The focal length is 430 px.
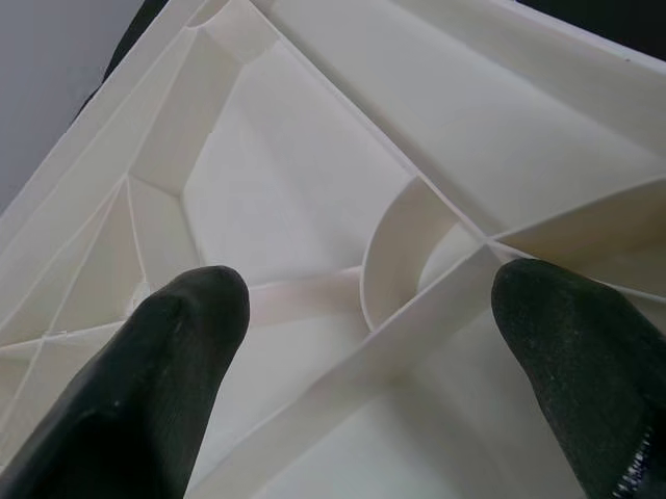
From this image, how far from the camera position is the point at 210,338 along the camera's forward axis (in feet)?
0.26

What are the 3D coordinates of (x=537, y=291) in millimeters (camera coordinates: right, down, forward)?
(40, 8, 83)

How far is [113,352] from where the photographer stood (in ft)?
0.20

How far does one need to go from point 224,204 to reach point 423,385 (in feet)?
0.45

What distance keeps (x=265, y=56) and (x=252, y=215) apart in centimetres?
10.1

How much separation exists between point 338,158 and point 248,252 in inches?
2.25

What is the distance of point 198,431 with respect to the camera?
77 mm

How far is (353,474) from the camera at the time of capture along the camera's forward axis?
0.410ft

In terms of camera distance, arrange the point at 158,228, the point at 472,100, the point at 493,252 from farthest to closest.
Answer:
the point at 158,228, the point at 472,100, the point at 493,252

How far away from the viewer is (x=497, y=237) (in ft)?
0.34

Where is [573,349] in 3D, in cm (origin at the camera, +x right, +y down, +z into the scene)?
(4.0, 1.7, 7.1)

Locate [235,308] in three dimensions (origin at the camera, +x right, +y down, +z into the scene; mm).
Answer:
(-23, 13, 94)

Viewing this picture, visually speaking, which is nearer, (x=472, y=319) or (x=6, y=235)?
(x=472, y=319)

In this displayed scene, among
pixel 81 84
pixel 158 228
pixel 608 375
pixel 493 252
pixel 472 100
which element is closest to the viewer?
pixel 608 375

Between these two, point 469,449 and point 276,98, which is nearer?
point 469,449

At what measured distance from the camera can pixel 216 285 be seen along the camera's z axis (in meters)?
0.09

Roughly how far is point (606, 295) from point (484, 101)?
0.09 metres

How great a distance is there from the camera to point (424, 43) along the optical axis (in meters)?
0.16

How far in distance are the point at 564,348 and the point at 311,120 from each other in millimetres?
151

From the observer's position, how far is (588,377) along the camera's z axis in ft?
0.22

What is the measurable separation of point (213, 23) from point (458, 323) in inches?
8.53

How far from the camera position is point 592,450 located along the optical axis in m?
0.07
